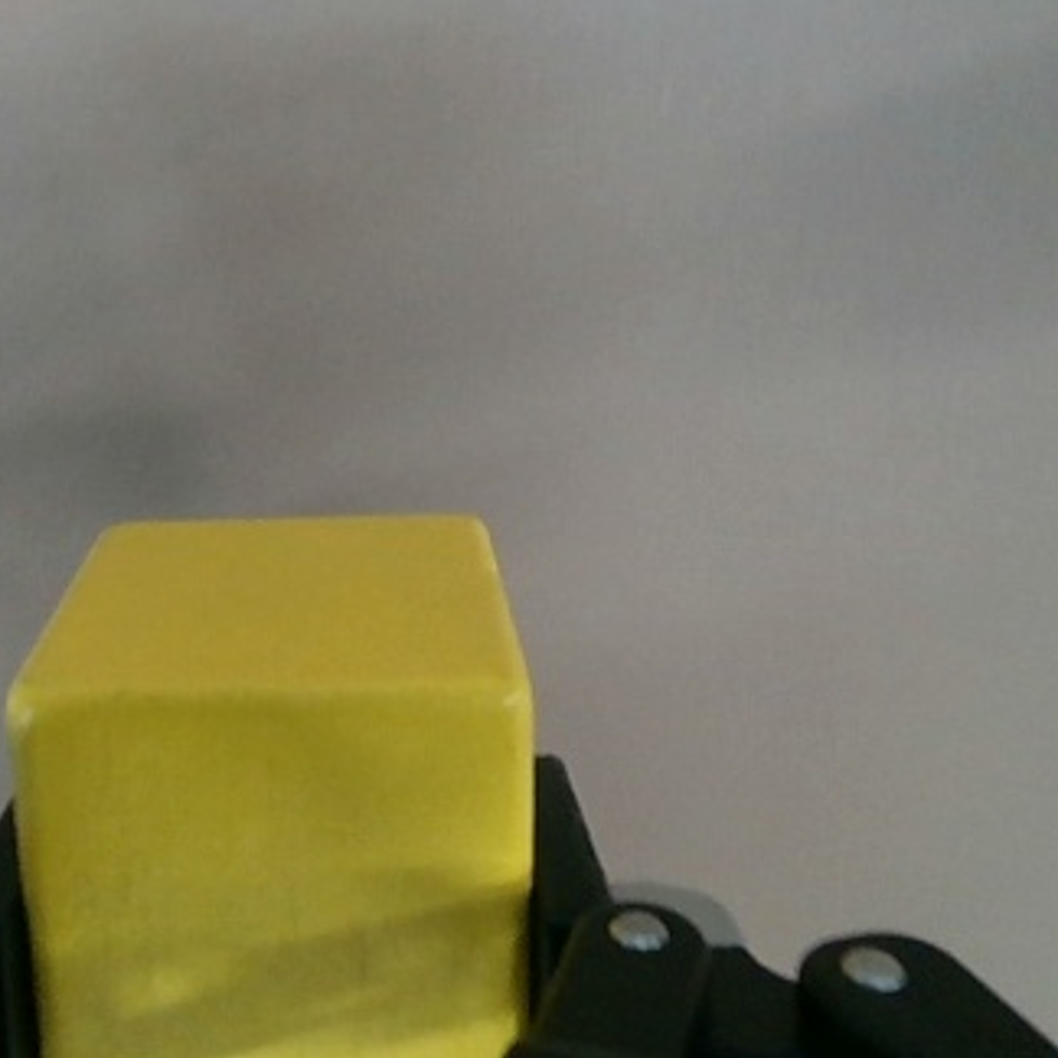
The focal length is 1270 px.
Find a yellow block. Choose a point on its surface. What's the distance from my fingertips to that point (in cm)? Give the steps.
Where the fingertips would meet: at (297, 817), depth ≈ 16.4 cm
Yellow block: at (275, 713), depth ≈ 11.7 cm
Forward = object depth - fingertip depth = 11.7 - 16.4 = -4.7 cm
Right of the fingertips ≈ 0.1 cm
Down from the fingertips ≈ -2.7 cm
Total distance = sqrt(forward^2 + right^2 + down^2) = sqrt((-4.7)^2 + 0.1^2 + (-2.7)^2) = 5.4 cm
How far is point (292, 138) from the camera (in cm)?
28.4
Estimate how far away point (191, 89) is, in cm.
28.1
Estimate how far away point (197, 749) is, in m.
0.118
